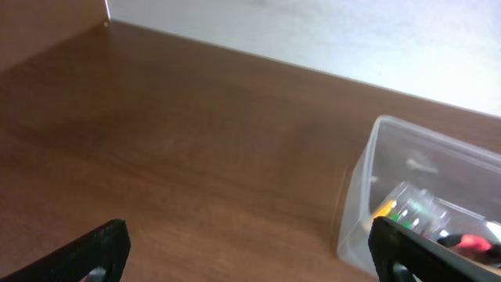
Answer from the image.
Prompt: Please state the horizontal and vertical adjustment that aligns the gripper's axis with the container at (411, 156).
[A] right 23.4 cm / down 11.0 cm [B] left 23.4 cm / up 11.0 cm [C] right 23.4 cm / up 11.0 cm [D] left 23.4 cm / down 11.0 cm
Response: A

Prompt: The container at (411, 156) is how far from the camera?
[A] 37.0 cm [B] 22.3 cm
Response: A

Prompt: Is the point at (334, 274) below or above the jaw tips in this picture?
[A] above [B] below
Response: B

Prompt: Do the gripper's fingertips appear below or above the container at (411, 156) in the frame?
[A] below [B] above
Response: A

